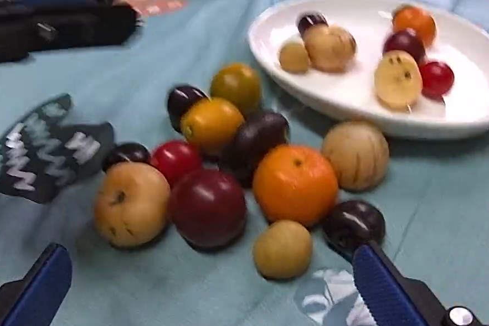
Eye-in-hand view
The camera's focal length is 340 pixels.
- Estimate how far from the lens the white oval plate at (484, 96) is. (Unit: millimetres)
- About 223 millimetres from the camera.
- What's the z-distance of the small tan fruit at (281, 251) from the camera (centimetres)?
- Depth: 15.0 centimetres.
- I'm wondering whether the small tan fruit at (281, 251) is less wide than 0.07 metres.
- yes
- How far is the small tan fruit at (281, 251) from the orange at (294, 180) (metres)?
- 0.036 metres or so.
